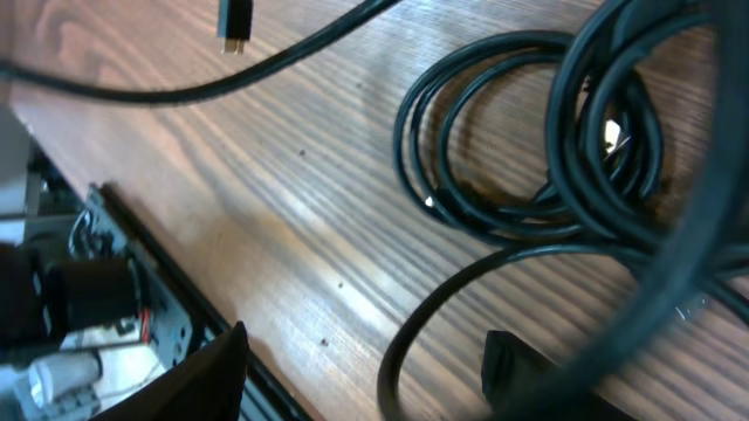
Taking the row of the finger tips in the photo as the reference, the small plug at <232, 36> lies above it.
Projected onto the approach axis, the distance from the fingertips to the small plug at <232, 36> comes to 11.3 centimeters.
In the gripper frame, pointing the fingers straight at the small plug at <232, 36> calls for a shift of 6.3 centimeters to the left and 7.2 centimeters up.
